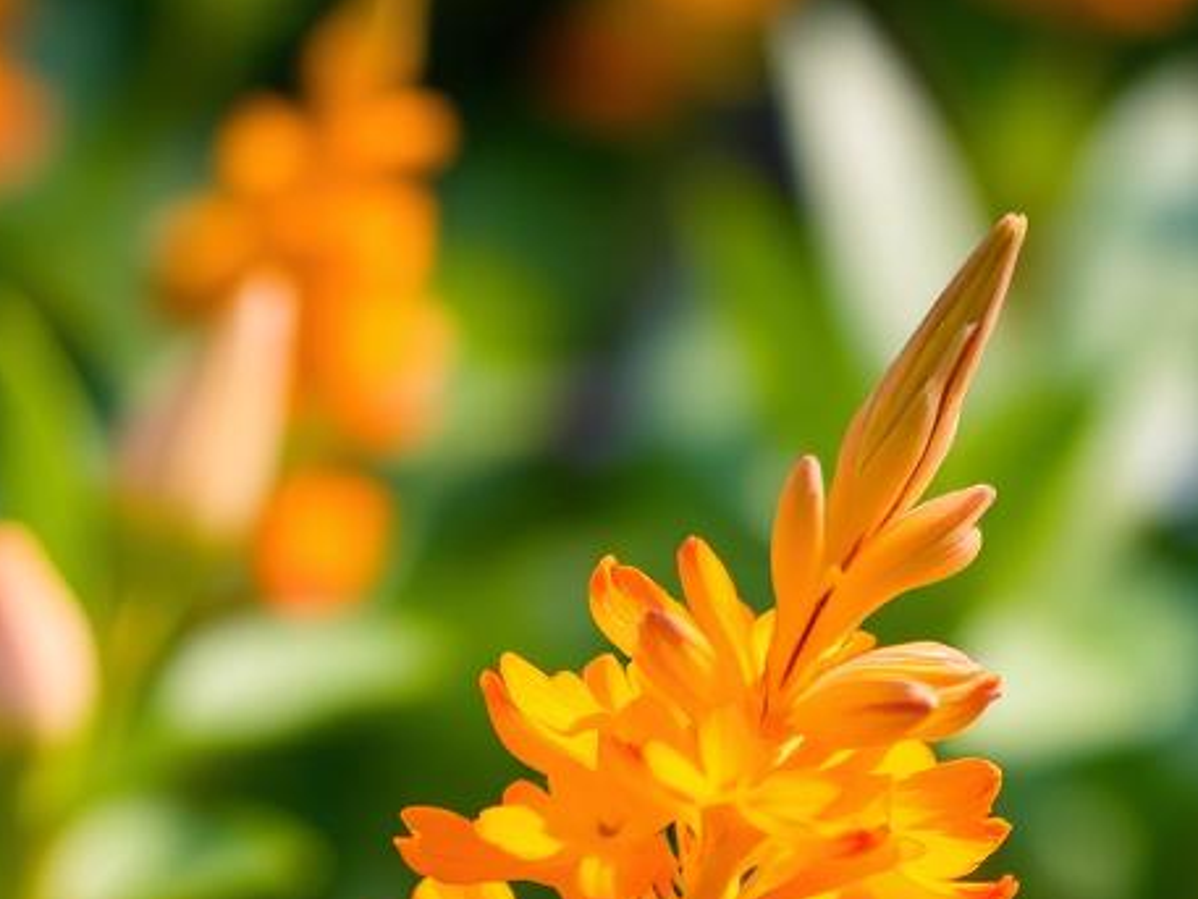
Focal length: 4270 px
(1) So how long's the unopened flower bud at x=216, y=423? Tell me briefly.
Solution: That's around 3.3 centimeters.
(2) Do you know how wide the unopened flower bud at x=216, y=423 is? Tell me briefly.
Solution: 1.7 centimeters wide.
